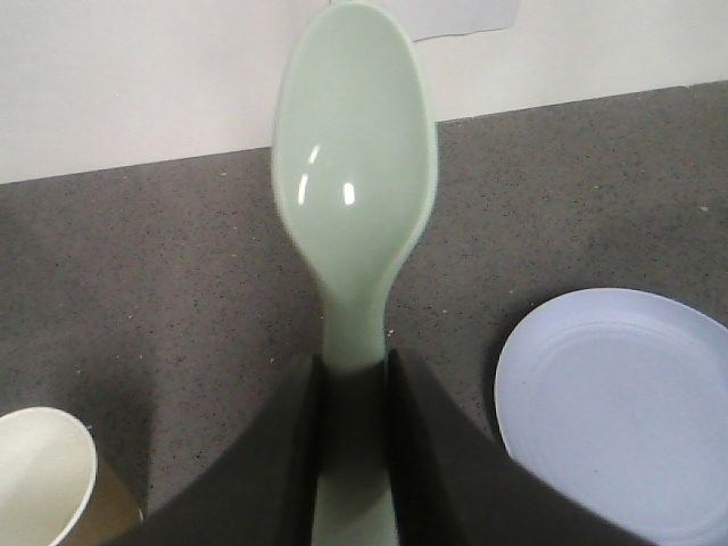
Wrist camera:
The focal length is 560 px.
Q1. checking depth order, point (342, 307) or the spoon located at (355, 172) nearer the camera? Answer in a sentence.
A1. I'd say point (342, 307).

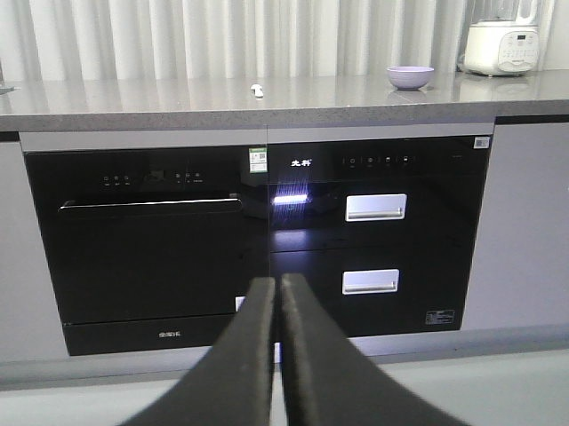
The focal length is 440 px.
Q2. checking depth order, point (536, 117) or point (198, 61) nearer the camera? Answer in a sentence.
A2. I'd say point (536, 117).

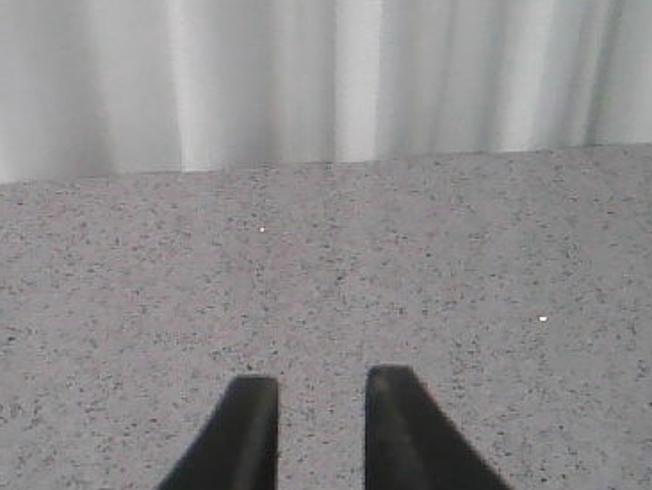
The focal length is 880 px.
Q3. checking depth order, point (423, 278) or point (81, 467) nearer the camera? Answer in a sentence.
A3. I'd say point (81, 467).

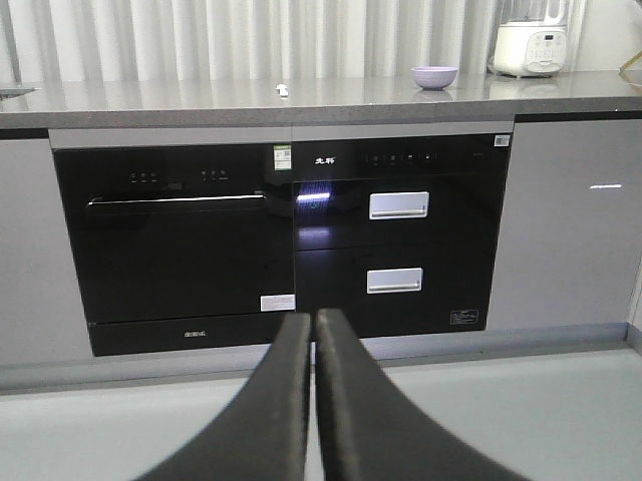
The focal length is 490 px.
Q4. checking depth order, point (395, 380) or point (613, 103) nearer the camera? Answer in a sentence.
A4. I'd say point (613, 103).

